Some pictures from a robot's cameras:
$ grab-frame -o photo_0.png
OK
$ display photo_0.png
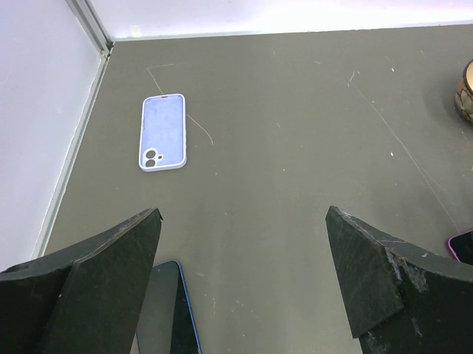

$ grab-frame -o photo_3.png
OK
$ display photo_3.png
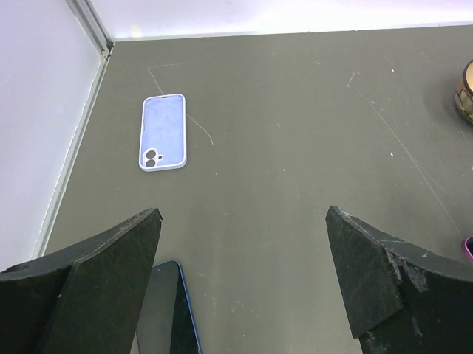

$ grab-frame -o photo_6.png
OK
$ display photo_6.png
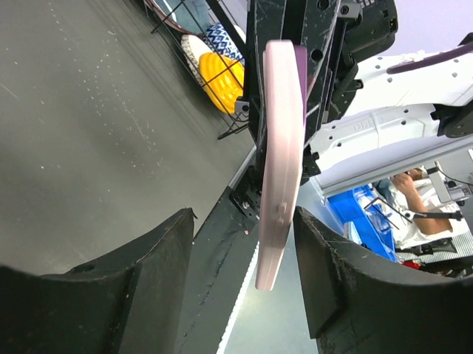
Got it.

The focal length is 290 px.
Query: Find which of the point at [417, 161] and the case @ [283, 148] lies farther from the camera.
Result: point at [417, 161]
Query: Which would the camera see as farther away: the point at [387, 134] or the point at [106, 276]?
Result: point at [387, 134]
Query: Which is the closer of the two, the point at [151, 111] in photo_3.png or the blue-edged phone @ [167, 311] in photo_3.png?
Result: blue-edged phone @ [167, 311] in photo_3.png
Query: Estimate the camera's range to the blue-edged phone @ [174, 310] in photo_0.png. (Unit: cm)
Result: 35.6
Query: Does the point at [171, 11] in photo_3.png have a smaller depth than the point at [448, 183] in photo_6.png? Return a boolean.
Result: true
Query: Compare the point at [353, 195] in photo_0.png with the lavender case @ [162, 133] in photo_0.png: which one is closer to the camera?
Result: point at [353, 195] in photo_0.png
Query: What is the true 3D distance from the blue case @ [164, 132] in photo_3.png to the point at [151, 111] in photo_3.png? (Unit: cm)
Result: 5.8
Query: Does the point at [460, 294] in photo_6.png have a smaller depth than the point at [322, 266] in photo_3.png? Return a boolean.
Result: true
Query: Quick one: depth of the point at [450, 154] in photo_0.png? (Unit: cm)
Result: 43.5
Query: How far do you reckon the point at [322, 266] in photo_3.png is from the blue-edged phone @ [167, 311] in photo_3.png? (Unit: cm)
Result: 20.5
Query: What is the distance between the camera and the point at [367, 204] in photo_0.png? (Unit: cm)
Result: 40.9
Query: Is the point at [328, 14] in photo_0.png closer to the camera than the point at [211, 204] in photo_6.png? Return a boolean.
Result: false
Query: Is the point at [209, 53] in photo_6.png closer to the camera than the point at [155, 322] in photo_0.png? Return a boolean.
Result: false
